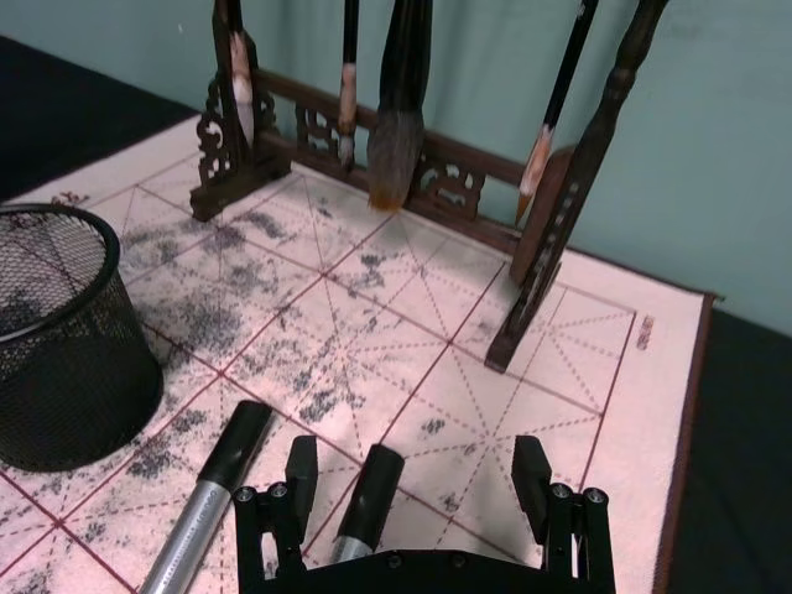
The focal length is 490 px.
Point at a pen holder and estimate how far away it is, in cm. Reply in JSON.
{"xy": [63, 332], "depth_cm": 18.8}
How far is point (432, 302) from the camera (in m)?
0.333
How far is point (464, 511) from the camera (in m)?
0.235
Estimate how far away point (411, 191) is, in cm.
31.4
